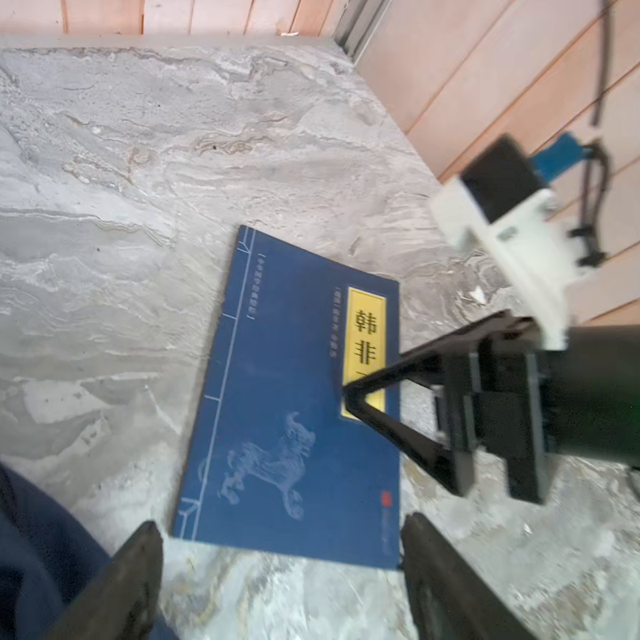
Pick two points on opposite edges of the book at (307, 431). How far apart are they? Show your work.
Physical size ≈ 18.4 cm
Edges: (284, 553), (339, 264)
Size in pixels = sqrt((339 - 284)^2 + (553 - 264)^2) = 294 px
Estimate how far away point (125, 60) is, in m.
0.28
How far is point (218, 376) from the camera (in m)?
0.21
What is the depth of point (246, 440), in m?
0.20
